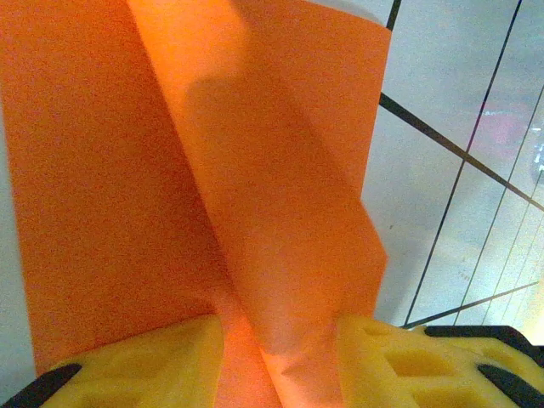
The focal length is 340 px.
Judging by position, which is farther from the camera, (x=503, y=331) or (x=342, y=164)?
(x=503, y=331)

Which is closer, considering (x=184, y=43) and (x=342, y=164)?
(x=184, y=43)

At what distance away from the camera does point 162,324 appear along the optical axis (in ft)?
0.26

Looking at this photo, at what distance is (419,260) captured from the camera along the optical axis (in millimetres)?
176

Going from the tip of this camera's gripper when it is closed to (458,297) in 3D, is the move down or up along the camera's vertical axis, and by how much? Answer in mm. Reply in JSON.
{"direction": "down", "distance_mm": 34}

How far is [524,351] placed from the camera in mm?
125

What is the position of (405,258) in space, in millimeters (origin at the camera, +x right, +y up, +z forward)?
(65, -26, 163)

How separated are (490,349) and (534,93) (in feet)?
0.64

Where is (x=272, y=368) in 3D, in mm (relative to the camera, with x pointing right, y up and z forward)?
(1, -49, 100)

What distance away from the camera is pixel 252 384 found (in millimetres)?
105

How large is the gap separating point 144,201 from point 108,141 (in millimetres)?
14

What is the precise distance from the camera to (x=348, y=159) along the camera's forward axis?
10.6 cm

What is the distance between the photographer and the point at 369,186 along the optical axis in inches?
4.86

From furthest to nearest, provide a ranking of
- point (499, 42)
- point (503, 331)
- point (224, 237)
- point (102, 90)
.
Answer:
point (499, 42), point (503, 331), point (224, 237), point (102, 90)

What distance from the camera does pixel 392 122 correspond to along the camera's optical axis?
0.397ft

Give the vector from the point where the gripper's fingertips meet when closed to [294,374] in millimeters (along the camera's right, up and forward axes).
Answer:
(6, -16, 7)

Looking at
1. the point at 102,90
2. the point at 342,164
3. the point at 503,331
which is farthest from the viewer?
the point at 503,331

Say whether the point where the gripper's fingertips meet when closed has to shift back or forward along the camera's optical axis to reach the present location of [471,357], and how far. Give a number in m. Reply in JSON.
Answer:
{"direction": "back", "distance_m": 0.027}

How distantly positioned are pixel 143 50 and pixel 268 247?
54 mm

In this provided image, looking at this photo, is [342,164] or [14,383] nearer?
[14,383]

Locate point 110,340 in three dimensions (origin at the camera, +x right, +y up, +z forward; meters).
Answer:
(-0.035, -0.029, 0.072)

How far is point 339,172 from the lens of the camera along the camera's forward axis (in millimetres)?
104

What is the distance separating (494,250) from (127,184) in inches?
12.06

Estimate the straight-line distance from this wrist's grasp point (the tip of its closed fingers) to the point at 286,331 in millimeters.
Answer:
4

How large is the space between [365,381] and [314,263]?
1.50 inches

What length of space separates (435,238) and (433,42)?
0.335 ft

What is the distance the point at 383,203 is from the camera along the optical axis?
0.440ft
